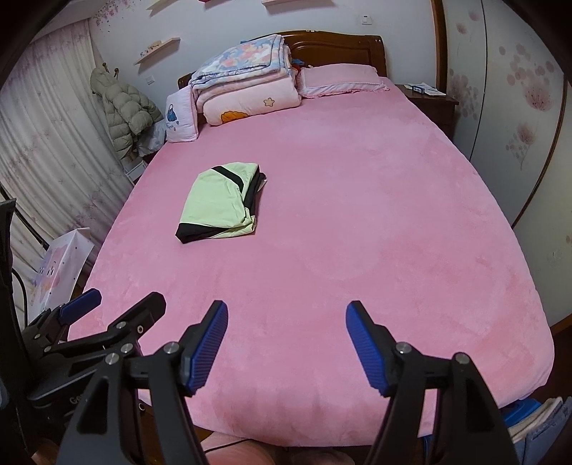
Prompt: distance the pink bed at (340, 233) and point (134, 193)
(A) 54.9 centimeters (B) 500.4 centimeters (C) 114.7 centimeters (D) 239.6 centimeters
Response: C

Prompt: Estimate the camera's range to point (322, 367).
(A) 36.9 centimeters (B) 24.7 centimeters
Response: A

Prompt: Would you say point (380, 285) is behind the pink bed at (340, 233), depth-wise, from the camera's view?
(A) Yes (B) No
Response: B

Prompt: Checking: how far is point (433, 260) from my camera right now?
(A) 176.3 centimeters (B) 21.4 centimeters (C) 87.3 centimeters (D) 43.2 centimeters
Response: D

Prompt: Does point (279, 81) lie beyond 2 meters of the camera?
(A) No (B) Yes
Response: A

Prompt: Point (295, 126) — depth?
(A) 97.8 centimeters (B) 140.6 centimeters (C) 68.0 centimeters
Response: A

